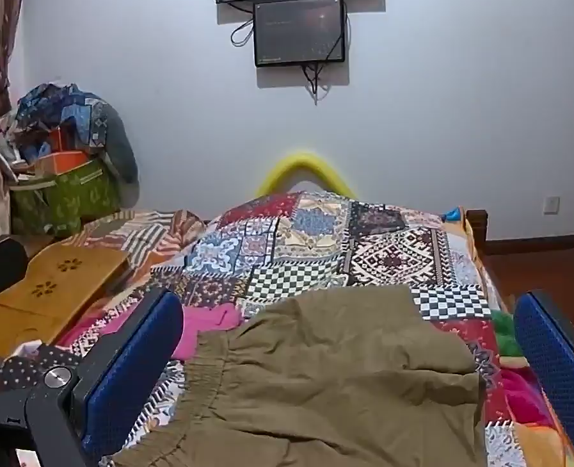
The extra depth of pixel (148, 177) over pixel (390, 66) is 0.41 m.
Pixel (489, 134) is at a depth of 1.61 m.
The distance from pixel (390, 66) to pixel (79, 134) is 1.49 m.
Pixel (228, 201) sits 1.97 m from the camera.
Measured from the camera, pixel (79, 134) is 1.68 m away.
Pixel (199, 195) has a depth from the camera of 1.98 m.
